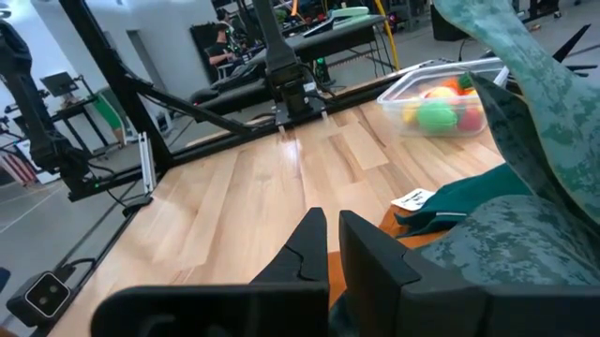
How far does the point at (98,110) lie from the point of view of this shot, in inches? 187.7 in
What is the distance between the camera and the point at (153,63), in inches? 200.8 in
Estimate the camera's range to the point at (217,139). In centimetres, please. 79.8 cm
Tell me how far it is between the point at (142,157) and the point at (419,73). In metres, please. 0.634 m
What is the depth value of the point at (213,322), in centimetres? 3.6 cm
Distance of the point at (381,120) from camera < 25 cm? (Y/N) N
